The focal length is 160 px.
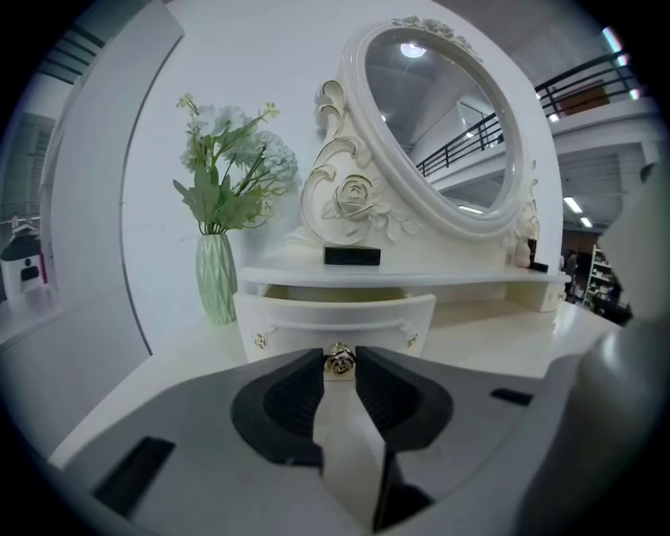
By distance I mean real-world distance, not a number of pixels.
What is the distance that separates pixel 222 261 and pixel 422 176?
0.334 metres

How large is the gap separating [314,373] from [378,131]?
0.329 m

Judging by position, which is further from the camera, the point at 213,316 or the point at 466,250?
the point at 466,250

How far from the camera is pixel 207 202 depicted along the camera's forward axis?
0.144 m

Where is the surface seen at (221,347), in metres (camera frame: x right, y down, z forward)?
(-0.138, 0.093, 0.153)

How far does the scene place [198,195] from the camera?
136 mm

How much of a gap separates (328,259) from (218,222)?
0.147 meters

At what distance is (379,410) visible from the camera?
0.232 feet

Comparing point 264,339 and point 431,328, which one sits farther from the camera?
point 431,328

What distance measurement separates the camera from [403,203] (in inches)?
9.80

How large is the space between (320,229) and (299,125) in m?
0.198

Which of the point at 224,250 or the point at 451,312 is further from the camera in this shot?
the point at 451,312

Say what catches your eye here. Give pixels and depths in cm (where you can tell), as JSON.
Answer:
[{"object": "ribbed green vase", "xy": [216, 276], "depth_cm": 17.3}, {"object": "small gold knob", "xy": [339, 357], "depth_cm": 9.9}, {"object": "drawer", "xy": [335, 317], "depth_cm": 11.0}, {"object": "oval mirror", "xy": [444, 119]}, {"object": "flat black box", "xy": [353, 254], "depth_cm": 17.0}]

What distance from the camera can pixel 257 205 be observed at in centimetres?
18.4

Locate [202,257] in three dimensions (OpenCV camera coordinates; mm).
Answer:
(-170, -16, 164)

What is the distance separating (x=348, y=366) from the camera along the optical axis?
0.325 ft

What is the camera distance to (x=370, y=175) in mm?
237

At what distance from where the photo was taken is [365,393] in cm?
8.6
